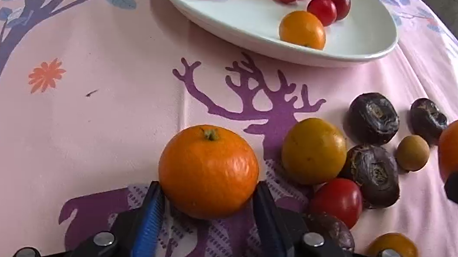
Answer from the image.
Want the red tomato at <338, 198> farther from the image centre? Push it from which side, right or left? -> left
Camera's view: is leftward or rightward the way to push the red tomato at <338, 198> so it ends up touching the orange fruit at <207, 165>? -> leftward
